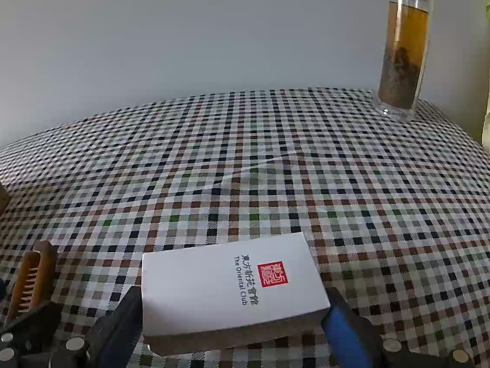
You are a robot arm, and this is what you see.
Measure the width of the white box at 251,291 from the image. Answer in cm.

About 4.4 centimetres

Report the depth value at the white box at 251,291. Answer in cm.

About 9.9 centimetres

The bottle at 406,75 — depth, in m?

About 0.232 metres

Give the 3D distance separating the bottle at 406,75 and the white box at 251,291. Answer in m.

About 0.316 metres

